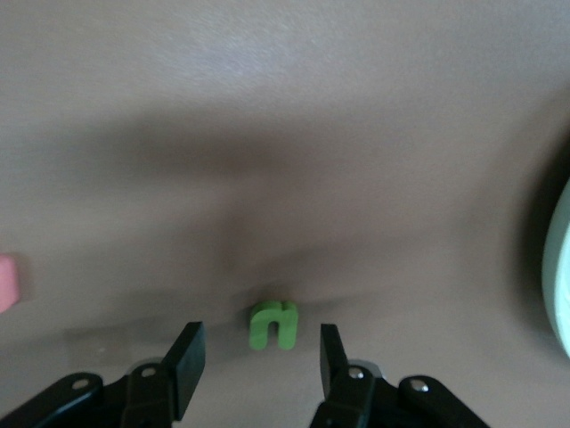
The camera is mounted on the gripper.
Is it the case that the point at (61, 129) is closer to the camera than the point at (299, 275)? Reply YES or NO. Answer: YES
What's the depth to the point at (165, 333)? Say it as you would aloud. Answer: seventeen centimetres
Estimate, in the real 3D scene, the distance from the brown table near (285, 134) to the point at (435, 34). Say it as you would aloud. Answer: eight centimetres
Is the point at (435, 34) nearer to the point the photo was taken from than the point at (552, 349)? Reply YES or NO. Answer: YES
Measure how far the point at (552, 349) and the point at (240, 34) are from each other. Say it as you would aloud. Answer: twenty-five centimetres
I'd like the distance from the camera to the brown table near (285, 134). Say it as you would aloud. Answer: fifteen centimetres
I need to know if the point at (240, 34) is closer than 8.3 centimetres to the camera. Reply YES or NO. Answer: NO
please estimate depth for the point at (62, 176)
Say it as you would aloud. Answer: fifteen centimetres
